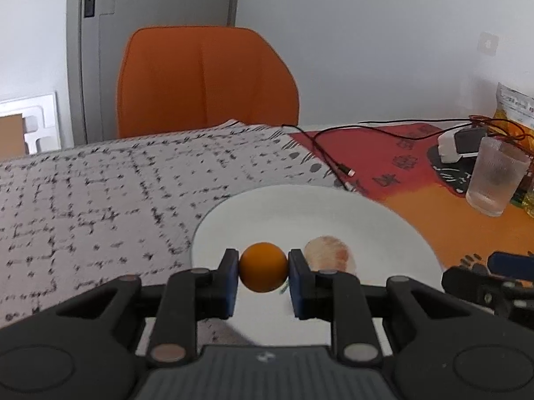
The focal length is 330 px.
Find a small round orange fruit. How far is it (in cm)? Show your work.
Position in the image: (262, 263)
Edges: (260, 242), (266, 291)
Size in pixels = √((266 - 260)² + (291 - 242)²) = 49 px
Physical size ≈ 2.2 cm
Distance = focal length × physical size / size in pixels = 330 × 2.2 / 49 = 14.8 cm
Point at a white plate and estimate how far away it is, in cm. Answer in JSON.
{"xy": [284, 215], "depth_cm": 31.7}
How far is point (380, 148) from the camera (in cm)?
57.5
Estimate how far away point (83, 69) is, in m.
1.350
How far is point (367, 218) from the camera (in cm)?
31.4
